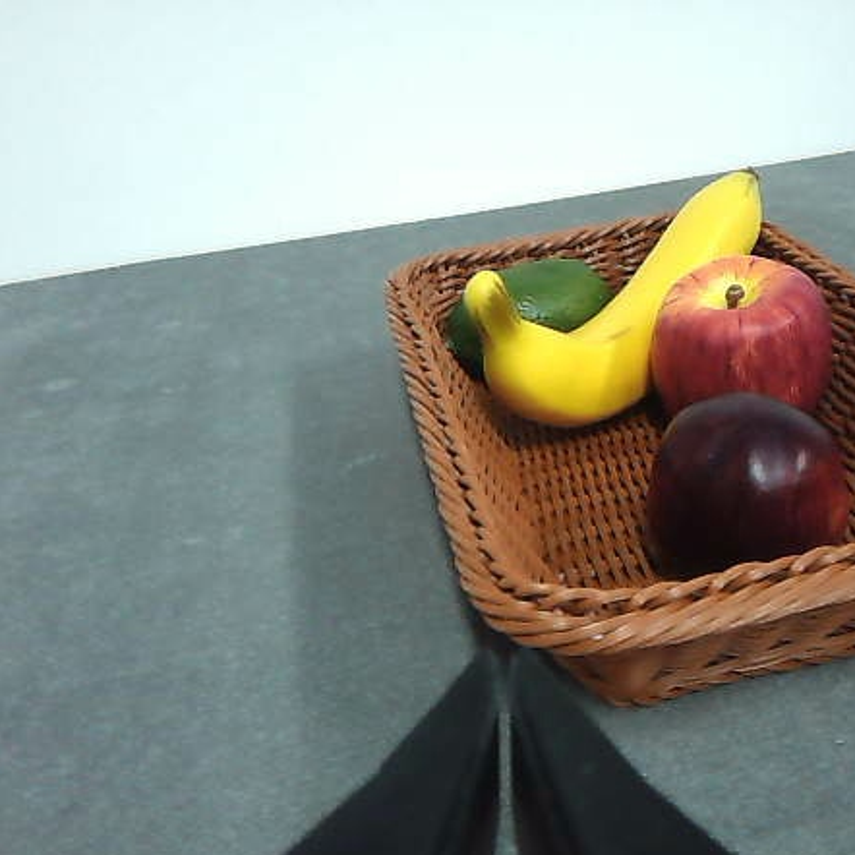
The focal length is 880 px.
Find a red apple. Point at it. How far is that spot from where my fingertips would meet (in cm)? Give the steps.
Where the fingertips would meet: at (512, 676), depth: about 12.3 cm
Red apple: at (741, 333), depth: about 32.3 cm
Ahead = object depth - fingertip depth = 32.3 - 12.3 = 20.0 cm
Right of the fingertips: about 8.6 cm
Down from the fingertips: about -7.8 cm
Total distance = sqrt(ahead^2 + right^2 + down^2) = sqrt(20.0^2 + 8.6^2 + (-7.8)^2) = 23.1 cm
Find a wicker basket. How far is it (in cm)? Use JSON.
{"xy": [801, 598], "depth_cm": 21.6}
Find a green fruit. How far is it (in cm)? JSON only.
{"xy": [540, 296], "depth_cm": 40.6}
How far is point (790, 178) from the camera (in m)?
0.712
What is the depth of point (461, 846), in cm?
8.7
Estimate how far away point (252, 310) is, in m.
0.581
